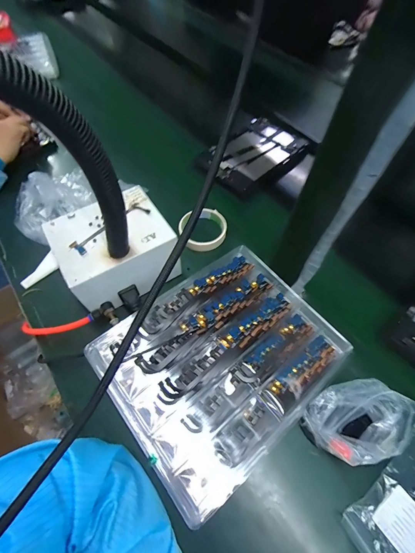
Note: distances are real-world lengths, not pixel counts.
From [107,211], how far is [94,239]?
0.081 meters

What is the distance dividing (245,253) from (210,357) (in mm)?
173

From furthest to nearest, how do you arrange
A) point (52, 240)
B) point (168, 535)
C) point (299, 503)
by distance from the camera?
point (52, 240) → point (299, 503) → point (168, 535)

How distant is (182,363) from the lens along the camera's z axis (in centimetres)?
33.2

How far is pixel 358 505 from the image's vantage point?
12.10 inches

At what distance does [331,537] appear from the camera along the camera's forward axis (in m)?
0.301

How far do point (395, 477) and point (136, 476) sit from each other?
304 mm

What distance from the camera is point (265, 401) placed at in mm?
322

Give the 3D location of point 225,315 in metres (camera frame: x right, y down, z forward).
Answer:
(0.024, 0.054, 0.369)

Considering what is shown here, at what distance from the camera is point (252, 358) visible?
0.348m

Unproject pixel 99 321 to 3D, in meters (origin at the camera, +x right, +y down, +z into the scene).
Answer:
(-0.161, 0.066, 0.400)

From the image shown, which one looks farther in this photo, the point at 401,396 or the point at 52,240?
the point at 52,240

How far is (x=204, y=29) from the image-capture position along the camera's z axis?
1043 millimetres

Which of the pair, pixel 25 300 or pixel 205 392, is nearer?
pixel 205 392

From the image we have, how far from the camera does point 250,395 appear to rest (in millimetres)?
324

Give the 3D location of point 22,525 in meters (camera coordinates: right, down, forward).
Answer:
(-0.130, 0.176, 0.190)

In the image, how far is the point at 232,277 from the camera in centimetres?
40.4

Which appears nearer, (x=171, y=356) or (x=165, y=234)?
(x=171, y=356)

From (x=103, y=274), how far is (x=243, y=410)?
24.4cm

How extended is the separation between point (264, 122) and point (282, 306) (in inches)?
20.26

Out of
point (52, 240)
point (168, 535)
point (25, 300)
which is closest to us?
point (168, 535)

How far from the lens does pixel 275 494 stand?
317 millimetres

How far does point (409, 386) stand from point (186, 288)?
0.349 metres
